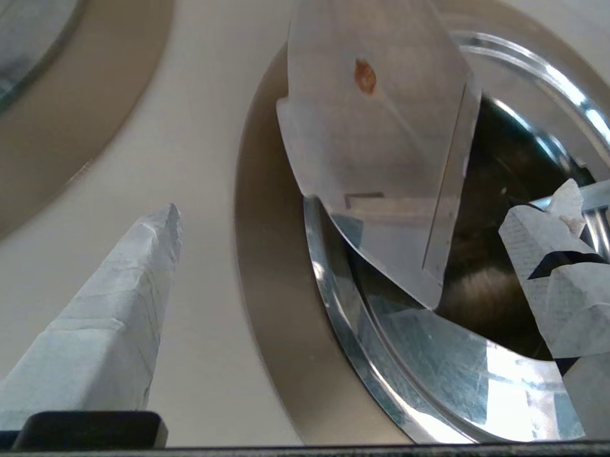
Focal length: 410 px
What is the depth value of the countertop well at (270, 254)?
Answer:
The countertop well at (270, 254) sits about 0.171 meters away.
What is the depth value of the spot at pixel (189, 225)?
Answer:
The spot at pixel (189, 225) sits about 0.161 meters away.
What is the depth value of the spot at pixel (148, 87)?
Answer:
The spot at pixel (148, 87) sits about 0.168 meters away.
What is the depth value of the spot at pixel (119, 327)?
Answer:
The spot at pixel (119, 327) sits about 0.077 meters away.
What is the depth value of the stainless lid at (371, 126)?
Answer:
The stainless lid at (371, 126) sits about 0.194 meters away.
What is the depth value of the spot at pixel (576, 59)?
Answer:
The spot at pixel (576, 59) sits about 0.253 meters away.
